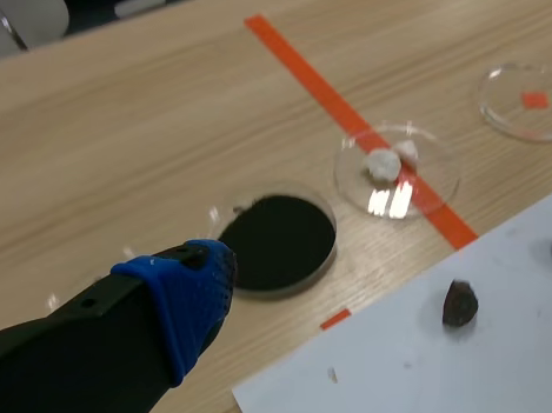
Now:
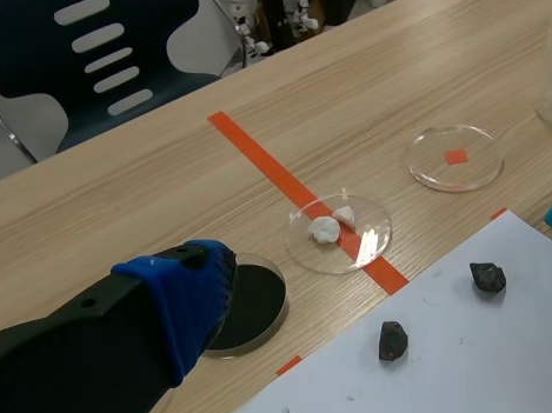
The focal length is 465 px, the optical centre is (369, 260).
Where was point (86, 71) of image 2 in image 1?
out of view
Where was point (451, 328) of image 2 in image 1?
[527, 297]
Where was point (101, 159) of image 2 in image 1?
[116, 52]
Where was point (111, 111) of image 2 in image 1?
[117, 11]
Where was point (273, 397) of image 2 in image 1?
[317, 353]
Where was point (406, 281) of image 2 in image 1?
[475, 236]
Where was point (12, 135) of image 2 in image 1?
[5, 21]
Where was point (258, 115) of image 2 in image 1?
[304, 25]
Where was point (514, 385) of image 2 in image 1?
out of view
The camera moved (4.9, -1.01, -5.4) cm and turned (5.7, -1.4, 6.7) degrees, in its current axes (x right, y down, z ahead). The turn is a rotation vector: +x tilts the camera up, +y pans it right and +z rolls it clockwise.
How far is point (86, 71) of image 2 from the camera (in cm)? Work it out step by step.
Match in image 1: out of view, so can't triangulate
Estimated depth ≈ 96.4 cm
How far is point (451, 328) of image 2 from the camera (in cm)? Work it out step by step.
Match in image 1: (527, 297)
Lens distortion: small
Without the rotation = (527, 297) rotated by (-5.7, 1.4, -6.7) degrees = (548, 325)
Disparity in x = 548 − 451 = 97 px
Pixels from centre = 548 − 369 = 179 px
Depth = (focal length × move right − pixels from centre × move ahead) ÷ disparity = (465 × 4.9 − 179 × (-5.4)) ÷ 97 = (2278.5 − (-966.6)) ÷ 97 = 3245.1 ÷ 97 = 33.5 cm
